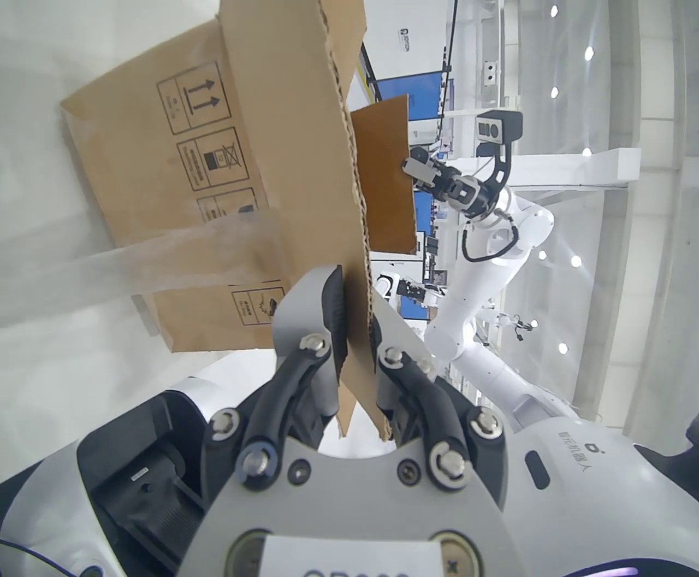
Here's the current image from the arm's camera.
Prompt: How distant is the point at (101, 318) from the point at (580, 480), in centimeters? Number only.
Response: 57.6

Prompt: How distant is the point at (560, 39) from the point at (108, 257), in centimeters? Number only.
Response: 806.0

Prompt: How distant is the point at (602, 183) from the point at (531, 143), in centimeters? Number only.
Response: 168.5

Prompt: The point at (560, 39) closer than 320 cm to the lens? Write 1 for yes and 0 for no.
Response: 0

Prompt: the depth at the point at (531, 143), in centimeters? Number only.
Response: 561.3

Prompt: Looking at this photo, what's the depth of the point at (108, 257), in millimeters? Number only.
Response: 223

